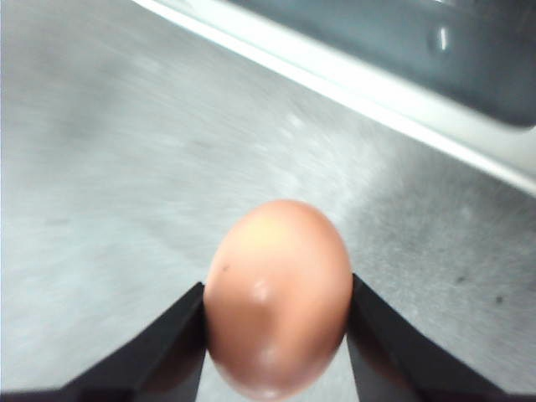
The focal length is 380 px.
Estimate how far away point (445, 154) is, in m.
0.24
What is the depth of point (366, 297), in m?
0.10
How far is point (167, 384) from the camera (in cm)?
8.3
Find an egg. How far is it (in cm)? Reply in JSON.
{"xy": [278, 293], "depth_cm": 9.6}
